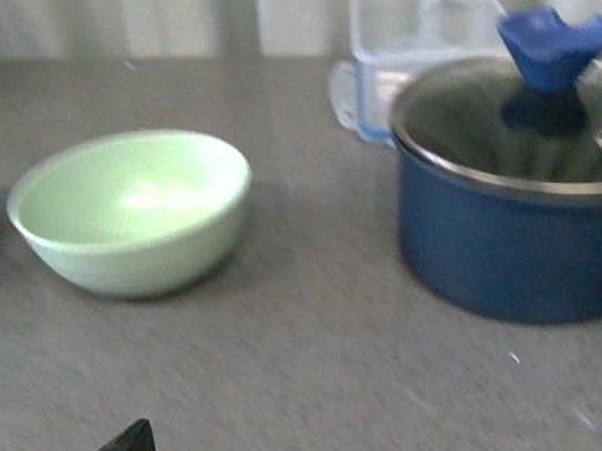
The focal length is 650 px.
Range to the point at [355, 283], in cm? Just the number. 42.7
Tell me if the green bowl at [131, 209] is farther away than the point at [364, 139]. no
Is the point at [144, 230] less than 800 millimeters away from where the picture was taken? yes
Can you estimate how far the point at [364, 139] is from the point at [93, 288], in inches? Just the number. 11.6
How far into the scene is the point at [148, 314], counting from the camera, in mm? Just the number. 428
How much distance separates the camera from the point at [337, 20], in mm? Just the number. 695
